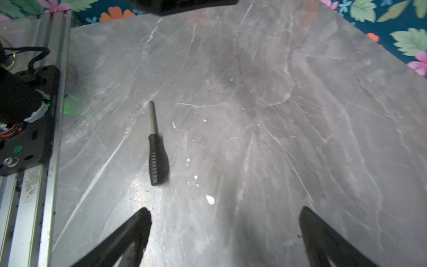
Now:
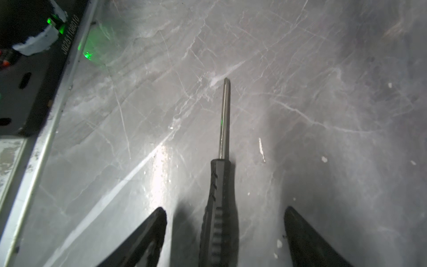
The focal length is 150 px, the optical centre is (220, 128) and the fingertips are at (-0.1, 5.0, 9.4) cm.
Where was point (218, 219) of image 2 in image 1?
[154, 156]
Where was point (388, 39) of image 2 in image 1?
[229, 59]
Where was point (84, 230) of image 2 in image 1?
[90, 191]
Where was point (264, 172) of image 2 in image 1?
[177, 135]
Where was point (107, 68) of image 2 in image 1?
[81, 116]
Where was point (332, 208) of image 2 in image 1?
[210, 138]
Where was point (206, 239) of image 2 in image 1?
[150, 167]
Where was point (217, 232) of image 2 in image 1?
[154, 163]
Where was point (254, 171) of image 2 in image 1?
[172, 136]
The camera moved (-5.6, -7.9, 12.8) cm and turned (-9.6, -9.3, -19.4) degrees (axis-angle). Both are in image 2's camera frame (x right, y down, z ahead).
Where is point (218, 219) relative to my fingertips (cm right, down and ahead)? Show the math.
In image 1: (154, 156)
Lens distortion: small
Corrected for the turn = (154, 156) rotated by (9.6, 9.3, 19.4) degrees = (180, 112)
Disparity in y = 112 - 219 = -107 px
Pixels from centre = 112 - 128 = -16 px
Depth = (focal length × move down - pixels from centre × move ahead) / disparity = (150 × (-7.9) - (-16) × 12.8) / (-107) = (-1185 - (-204.8)) / (-107) = -980.2 / (-107) = 9.2 cm
Right of the camera ≈ -0.1 cm
Down from the camera ≈ 5.3 cm
From the fingertips = (right, down, depth) - fingertips = (-0.1, 5.3, 9.2) - (-0.1, 5.0, 9.4) = (0.0, 0.3, -0.2) cm
Between the fingers? yes
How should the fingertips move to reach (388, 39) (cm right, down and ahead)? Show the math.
In image 1: (229, 59)
Lens distortion: small
Corrected for the turn = (229, 59) rotated by (9.6, 9.3, 19.4) degrees = (286, 35)
Disparity in x = 286 - 388 = -102 px
Pixels from centre = 286 - 220 = 66 px
Depth = (focal length × move right - pixels from centre × move ahead) / disparity = (150 × (-5.6) - 66 × 12.8) / (-102) = (-840 - 844.8) / (-102) = -1684.8 / (-102) = 16.5 cm
Right of the camera ≈ 18.6 cm
Down from the camera ≈ -9.3 cm
From the fingertips = (right, down, depth) - fingertips = (18.6, -9.3, 16.5) - (-0.1, 5.0, 9.4) = (18.7, -14.3, 7.1) cm
Between the fingers? no
